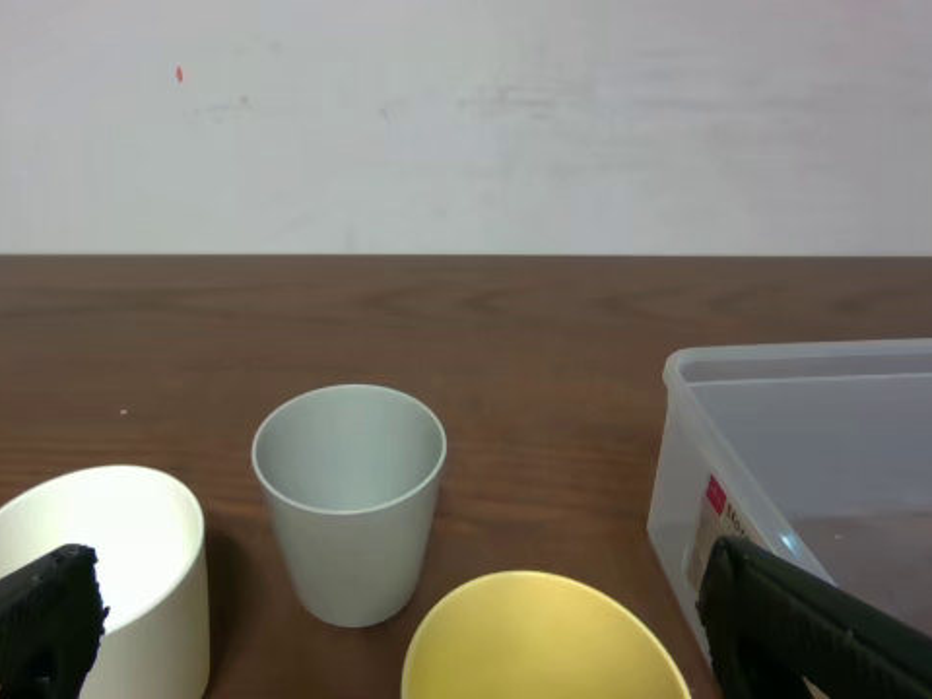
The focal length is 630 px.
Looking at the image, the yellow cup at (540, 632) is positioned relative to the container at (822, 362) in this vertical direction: down.
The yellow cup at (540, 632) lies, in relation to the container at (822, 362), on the left side of it in the image.
